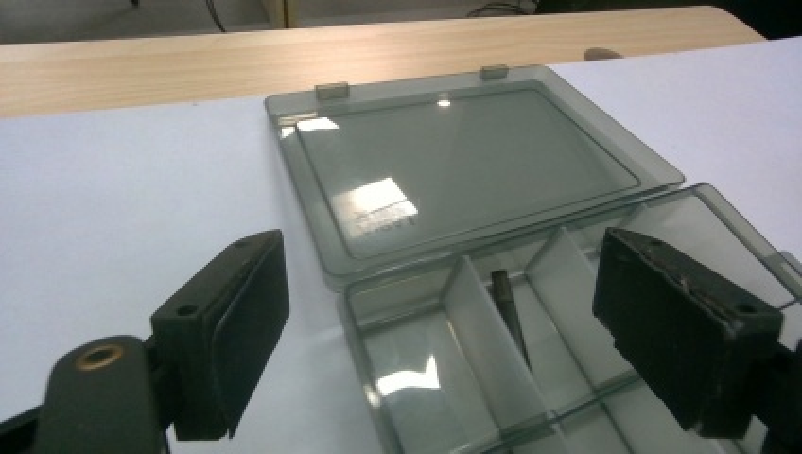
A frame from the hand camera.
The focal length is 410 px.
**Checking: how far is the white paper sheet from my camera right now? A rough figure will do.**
19 cm

